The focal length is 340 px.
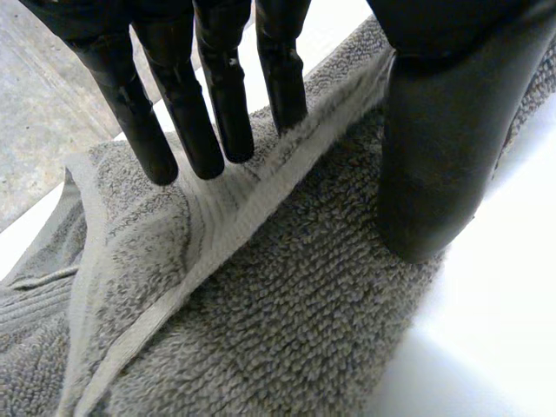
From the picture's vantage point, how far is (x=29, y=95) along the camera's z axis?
49.7cm

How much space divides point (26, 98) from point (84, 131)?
86 mm

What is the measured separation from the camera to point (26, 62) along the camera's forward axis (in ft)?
1.606

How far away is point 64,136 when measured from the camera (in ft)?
1.754

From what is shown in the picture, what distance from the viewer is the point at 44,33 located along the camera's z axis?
49.9 centimetres

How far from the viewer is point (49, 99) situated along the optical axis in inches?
20.23

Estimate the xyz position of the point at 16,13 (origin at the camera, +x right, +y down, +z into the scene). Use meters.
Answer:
(-0.367, -0.277, 0.474)

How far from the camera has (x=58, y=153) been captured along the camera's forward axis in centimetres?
53.2

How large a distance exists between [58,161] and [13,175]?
0.063 m

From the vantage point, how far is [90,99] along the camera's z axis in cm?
55.2

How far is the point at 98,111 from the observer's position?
22.12 inches

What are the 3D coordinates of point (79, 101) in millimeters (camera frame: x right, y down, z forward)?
(-319, -177, 541)

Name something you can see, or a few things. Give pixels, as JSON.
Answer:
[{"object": "towel", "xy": [287, 321]}]

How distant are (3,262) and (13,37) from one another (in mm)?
315

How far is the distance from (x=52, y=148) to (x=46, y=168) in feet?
0.111
